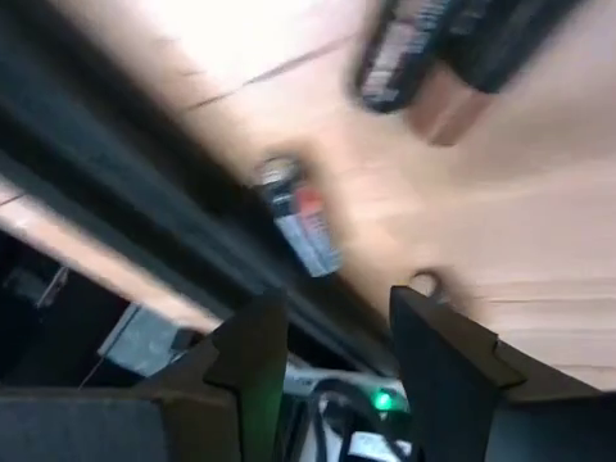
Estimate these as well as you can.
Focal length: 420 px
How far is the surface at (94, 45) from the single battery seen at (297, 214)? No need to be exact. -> 7 cm.
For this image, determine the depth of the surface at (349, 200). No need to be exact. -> 13 cm.
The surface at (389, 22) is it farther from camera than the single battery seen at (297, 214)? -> No.
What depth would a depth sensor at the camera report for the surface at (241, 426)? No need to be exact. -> 6 cm.
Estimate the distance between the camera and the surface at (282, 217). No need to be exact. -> 12 cm.
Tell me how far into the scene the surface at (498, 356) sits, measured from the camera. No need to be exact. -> 7 cm.
